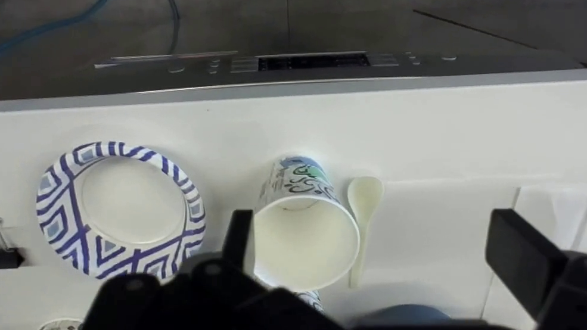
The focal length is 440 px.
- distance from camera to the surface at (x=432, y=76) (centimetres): 42.9
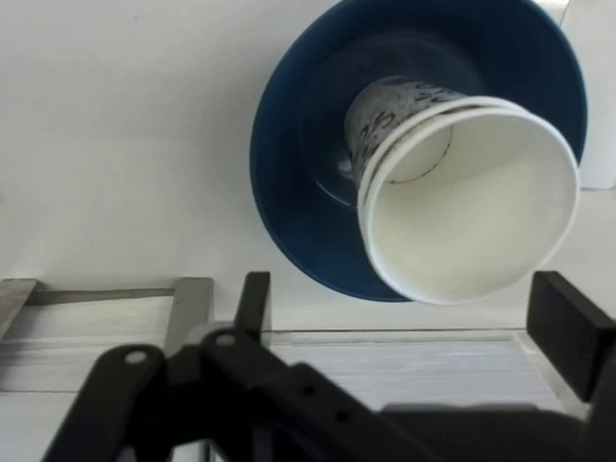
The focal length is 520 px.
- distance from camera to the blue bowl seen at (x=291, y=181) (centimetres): 30.6
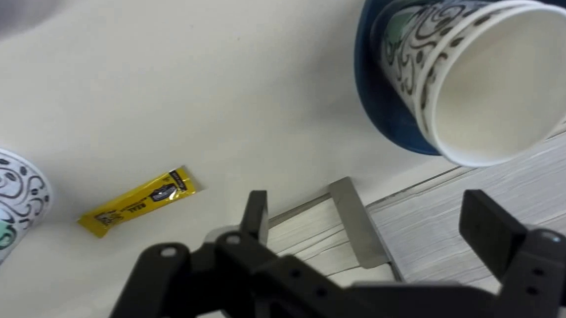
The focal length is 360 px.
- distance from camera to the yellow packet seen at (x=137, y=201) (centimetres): 33.8
